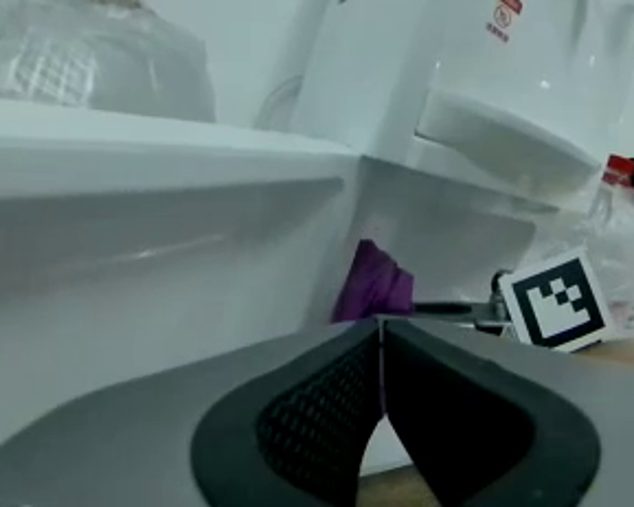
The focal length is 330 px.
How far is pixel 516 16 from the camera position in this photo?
0.20 metres

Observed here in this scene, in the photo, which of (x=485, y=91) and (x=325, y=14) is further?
(x=325, y=14)

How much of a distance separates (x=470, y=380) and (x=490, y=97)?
9.40 inches

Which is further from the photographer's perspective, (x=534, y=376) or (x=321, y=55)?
(x=321, y=55)

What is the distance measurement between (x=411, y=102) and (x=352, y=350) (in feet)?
0.53

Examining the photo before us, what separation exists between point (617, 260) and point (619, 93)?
1.214ft

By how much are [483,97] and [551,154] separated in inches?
2.81

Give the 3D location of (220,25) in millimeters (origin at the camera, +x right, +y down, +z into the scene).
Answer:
(-130, -270, 341)

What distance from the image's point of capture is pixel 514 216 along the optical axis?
12.69 inches

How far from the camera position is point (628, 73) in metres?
0.23

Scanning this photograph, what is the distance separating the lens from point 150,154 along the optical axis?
0.303ft

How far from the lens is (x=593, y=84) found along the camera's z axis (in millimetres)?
241

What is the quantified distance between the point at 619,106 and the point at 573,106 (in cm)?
8.9

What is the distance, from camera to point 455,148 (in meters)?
0.21

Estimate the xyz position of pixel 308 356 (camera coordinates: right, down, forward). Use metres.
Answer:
(-0.003, 0.027, 0.091)

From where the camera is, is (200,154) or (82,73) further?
(82,73)

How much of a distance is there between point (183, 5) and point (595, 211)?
28.59 inches

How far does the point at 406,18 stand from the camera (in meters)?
0.17

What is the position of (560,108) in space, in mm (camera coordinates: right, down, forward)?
(236, -130, 245)

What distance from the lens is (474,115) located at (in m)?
0.18

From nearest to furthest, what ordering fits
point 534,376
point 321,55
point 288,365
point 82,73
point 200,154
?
1. point 534,376
2. point 288,365
3. point 200,154
4. point 82,73
5. point 321,55

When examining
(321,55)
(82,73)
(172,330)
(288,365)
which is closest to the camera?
(288,365)

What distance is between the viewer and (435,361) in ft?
0.28
